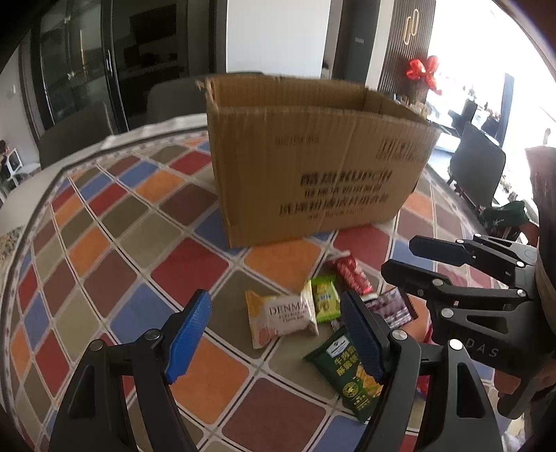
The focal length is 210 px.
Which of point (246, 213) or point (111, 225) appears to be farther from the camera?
point (111, 225)

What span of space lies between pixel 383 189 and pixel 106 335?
0.337m

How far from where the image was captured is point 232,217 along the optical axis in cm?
18.5

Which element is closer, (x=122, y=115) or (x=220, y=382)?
(x=220, y=382)

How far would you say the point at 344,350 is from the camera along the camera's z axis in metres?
0.155

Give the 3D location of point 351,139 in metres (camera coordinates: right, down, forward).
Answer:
(0.059, -0.076, 0.147)

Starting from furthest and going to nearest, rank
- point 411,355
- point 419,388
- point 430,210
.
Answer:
point 430,210
point 419,388
point 411,355

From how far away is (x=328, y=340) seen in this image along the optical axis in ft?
0.544

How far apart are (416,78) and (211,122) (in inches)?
112.87

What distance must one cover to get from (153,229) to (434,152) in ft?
11.160

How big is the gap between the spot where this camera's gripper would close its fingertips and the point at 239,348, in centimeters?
8.0

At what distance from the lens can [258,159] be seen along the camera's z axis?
0.145 m

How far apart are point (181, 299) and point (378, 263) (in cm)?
22.2

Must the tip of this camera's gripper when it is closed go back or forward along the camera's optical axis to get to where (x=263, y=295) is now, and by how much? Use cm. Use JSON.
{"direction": "forward", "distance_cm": 7.1}

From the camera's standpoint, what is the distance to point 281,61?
96.2 cm

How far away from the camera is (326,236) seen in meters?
0.251

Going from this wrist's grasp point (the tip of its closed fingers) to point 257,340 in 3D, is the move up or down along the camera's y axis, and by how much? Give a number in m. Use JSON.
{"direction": "down", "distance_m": 0.055}

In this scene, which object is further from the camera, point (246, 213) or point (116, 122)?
point (116, 122)

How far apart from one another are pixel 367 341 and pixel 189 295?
0.173m

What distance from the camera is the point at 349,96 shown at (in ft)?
0.813

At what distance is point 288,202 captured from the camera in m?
0.189

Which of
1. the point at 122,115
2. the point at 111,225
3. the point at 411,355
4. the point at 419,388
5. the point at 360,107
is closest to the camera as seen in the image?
the point at 411,355

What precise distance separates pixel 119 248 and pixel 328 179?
0.844ft

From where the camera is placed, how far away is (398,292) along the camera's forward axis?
0.200 metres

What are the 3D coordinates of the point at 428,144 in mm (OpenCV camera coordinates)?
(161, -96, 167)

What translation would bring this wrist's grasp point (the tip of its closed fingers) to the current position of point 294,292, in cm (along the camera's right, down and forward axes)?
(1.9, 2.0, 7.5)

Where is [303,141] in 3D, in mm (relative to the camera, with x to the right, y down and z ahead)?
(20, -68, 141)
